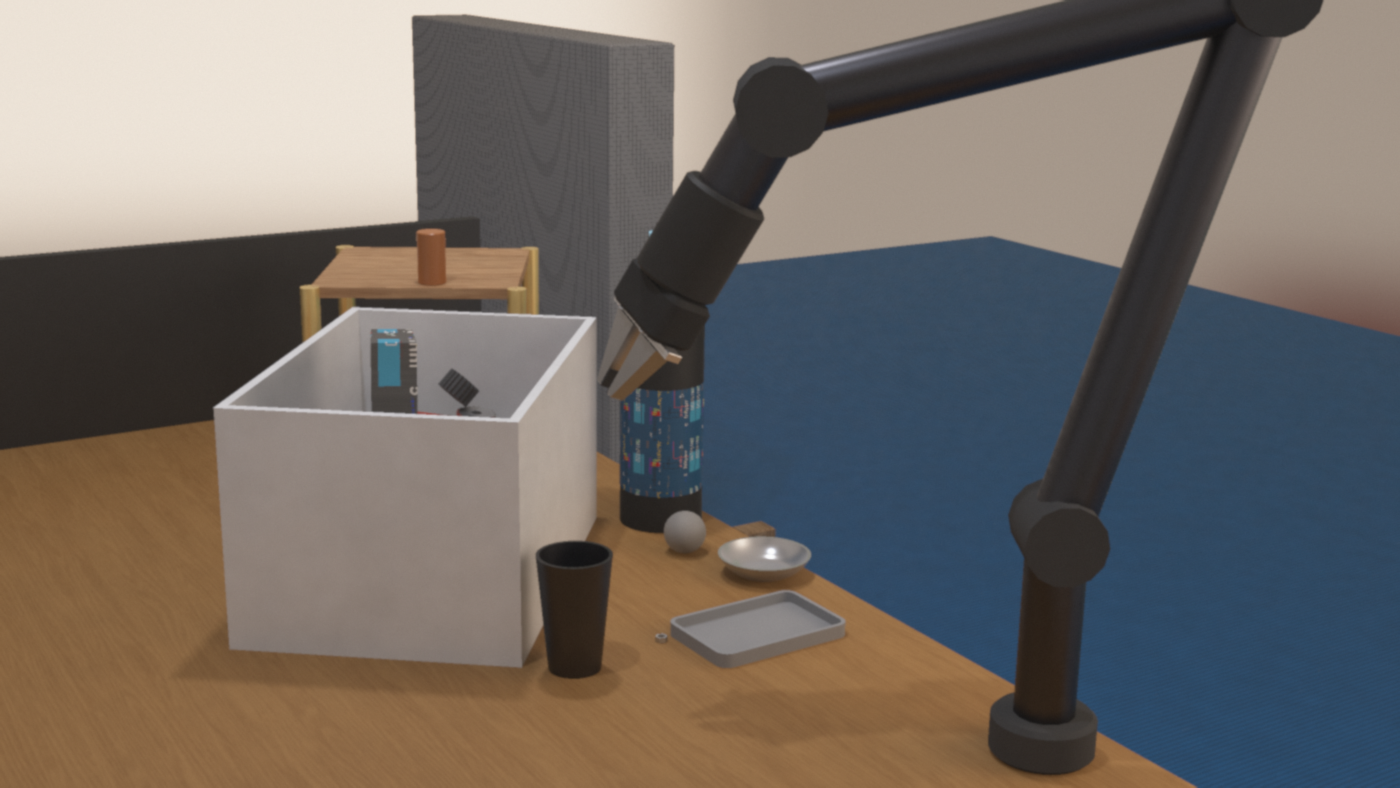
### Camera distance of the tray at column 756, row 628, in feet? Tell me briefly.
About 5.0ft from the camera.

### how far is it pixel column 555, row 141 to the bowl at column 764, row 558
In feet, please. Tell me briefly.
About 5.1ft apart.

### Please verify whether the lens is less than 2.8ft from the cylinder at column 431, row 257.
no

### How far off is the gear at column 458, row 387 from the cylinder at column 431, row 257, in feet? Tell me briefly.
approx 0.7ft

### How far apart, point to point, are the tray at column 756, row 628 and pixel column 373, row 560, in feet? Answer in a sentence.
It comes to 1.1ft.

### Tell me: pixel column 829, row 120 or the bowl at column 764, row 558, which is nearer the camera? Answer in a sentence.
Pixel column 829, row 120 is closer to the camera.

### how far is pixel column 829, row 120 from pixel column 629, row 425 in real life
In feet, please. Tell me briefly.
Around 2.2ft.

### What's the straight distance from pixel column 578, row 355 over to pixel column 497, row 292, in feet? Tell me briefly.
About 0.7ft, straight-line.

